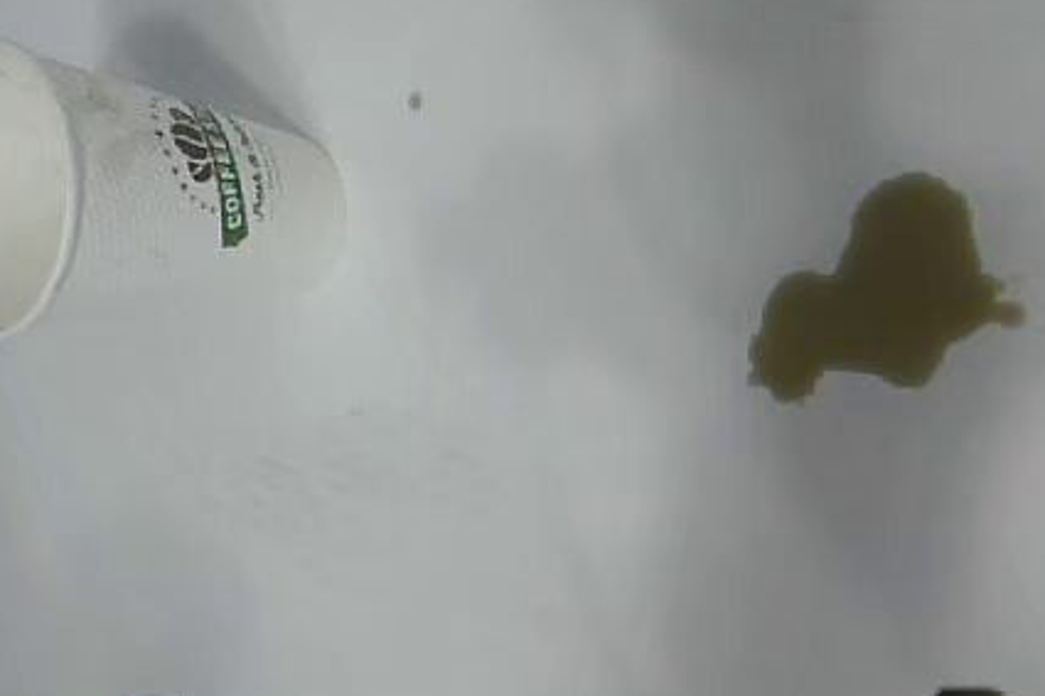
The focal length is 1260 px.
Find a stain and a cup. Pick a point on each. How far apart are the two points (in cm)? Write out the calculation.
Stain: at (908, 296), depth ~ 31.1 cm
Cup: at (121, 168), depth ~ 33.8 cm
Difference across the image ~ 20.6 cm
Depth difference = 33.8 - 31.1 = 2.7 cm
Total distance = sqrt(difference across the image**2 + depth difference**2) = sqrt(20.6**2 + 2.7**2) = 20.8 cm
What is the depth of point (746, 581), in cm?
35.0
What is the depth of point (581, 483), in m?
0.382
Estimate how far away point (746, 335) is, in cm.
34.1
